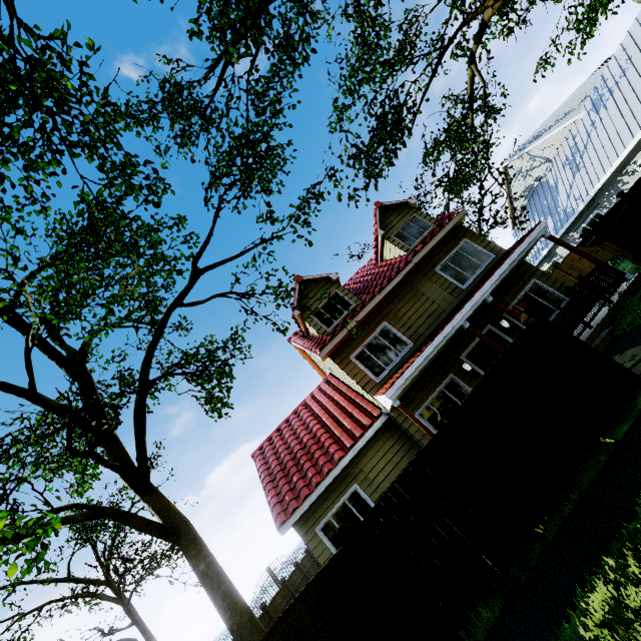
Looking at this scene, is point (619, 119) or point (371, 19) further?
point (619, 119)

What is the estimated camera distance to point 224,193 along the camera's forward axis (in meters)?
9.59

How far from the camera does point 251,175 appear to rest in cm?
1035

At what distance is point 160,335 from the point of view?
31.5 feet

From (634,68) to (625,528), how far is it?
2102 centimetres

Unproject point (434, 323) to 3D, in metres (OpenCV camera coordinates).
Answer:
(4.28, 0.09, 12.07)

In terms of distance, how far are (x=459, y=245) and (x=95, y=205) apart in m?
13.6

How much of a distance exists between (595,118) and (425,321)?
1656cm

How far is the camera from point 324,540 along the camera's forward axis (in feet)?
34.8

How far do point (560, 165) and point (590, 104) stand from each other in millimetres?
3587

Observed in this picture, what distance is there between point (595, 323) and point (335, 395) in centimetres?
936

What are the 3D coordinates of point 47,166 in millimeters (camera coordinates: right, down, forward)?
(-6187, -3485, 7266)

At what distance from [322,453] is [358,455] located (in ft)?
4.38

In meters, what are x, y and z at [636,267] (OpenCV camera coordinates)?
(11.01, -1.83, 11.16)

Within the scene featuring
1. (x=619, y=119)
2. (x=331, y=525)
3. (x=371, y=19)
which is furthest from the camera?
(x=619, y=119)

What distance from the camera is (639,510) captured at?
12.4 feet

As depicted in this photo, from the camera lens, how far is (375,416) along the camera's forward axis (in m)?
11.5

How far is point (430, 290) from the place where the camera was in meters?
12.6

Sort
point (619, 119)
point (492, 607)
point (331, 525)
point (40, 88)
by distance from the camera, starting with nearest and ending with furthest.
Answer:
point (492, 607) < point (40, 88) < point (331, 525) < point (619, 119)

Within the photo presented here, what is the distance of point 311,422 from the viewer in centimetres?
1363

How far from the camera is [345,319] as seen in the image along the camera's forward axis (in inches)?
492

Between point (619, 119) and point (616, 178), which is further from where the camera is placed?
point (616, 178)

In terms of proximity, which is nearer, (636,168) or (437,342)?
(437,342)
